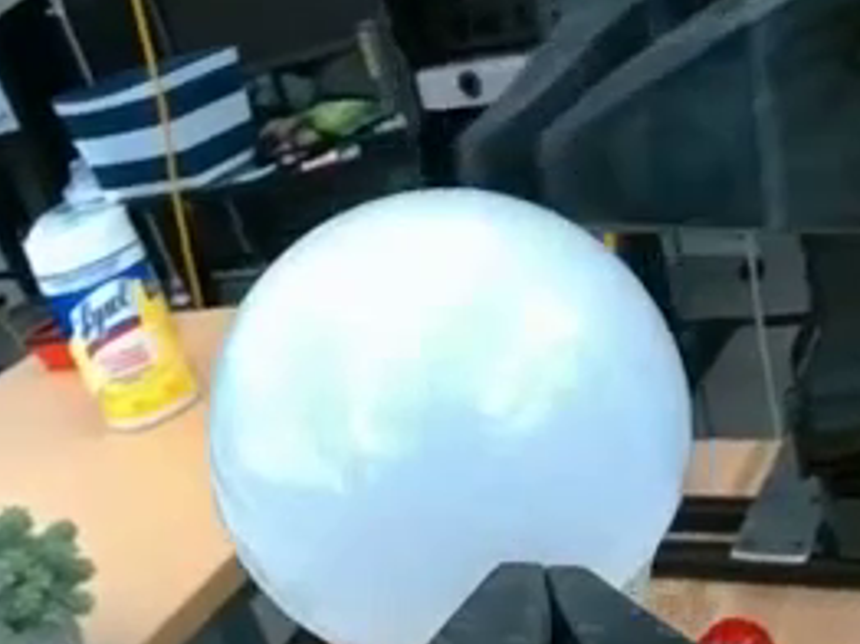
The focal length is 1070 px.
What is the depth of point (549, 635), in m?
0.089
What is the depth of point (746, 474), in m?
0.817
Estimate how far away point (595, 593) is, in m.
0.096
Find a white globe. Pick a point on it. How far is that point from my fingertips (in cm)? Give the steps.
Where the fingertips would meet: pixel (528, 619), depth ~ 11.0 cm
White globe: pixel (444, 395), depth ~ 11.2 cm
Ahead = object depth - fingertip depth = 11.2 - 11.0 = 0.2 cm
Right of the fingertips ~ -0.8 cm
Down from the fingertips ~ -2.3 cm
Distance = sqrt(ahead**2 + right**2 + down**2) = sqrt(0.2**2 + (-0.8)**2 + (-2.3)**2) = 2.4 cm
